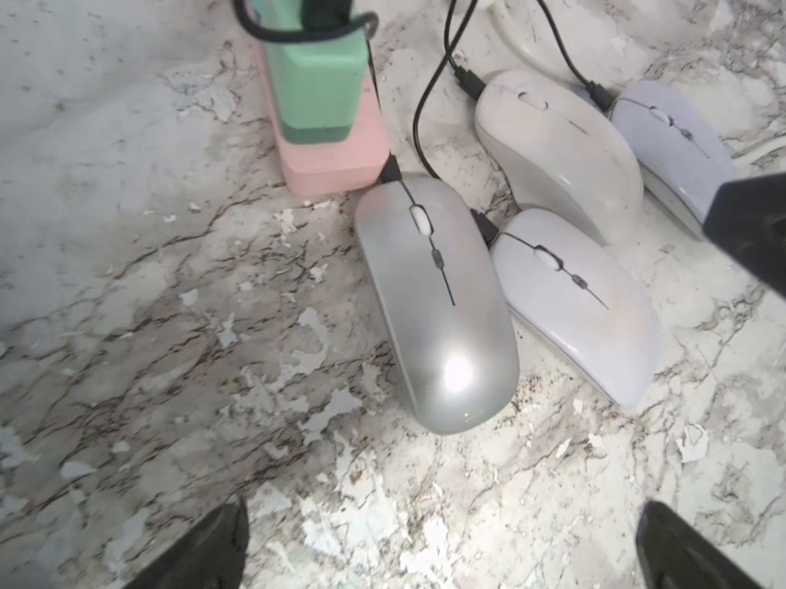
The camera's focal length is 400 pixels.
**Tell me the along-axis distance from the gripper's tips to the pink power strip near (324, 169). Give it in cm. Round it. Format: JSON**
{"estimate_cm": 10}

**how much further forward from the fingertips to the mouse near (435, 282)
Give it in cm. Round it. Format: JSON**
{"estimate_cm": 9}

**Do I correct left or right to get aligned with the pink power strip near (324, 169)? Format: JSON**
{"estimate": "left"}

